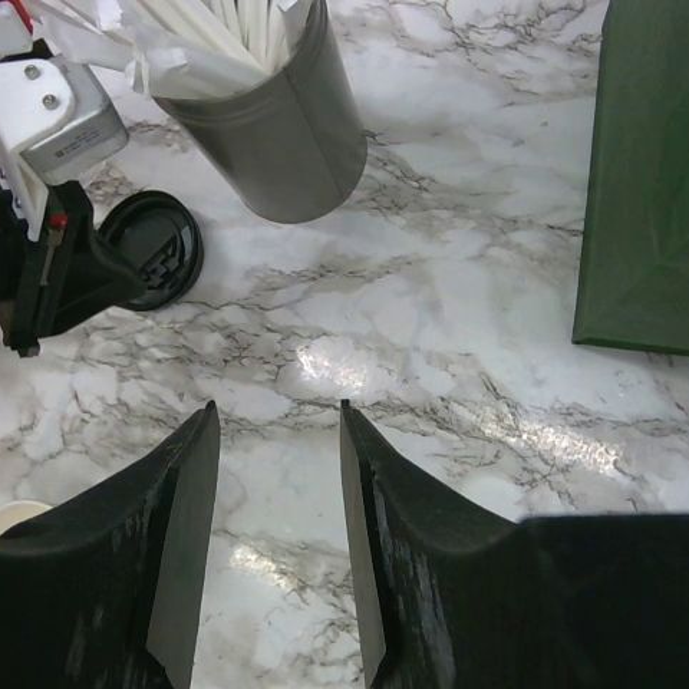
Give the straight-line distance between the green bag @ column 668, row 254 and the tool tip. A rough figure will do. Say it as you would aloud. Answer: Fifteen centimetres.
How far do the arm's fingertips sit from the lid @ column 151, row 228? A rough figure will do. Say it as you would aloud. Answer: Thirty-three centimetres.
